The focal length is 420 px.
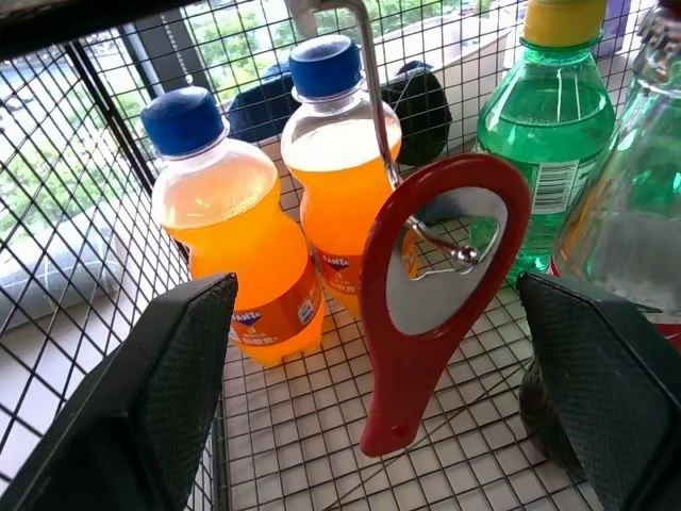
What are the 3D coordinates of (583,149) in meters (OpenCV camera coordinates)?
(0.106, -0.047, 0.184)

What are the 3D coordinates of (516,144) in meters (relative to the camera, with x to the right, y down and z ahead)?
(0.082, -0.054, 0.199)

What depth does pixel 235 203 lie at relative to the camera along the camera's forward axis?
0.176 m

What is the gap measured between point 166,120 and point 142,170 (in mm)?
130

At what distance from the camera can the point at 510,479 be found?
0.185 metres

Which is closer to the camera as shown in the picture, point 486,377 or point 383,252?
point 383,252

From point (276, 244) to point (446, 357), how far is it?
112 millimetres

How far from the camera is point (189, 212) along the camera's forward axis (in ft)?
0.581

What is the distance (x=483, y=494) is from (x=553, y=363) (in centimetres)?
12.9

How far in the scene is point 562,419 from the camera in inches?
3.25

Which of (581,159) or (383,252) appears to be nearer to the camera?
(383,252)

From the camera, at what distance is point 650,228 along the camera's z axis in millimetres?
108

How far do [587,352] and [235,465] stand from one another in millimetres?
193

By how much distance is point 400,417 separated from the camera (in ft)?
0.426

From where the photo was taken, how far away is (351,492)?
19.4cm

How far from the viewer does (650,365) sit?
0.198ft

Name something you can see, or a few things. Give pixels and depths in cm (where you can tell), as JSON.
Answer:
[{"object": "green plastic bottle", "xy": [547, 137], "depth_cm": 18.8}, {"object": "thin metal hook", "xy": [375, 96]}]

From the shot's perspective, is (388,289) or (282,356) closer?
(388,289)
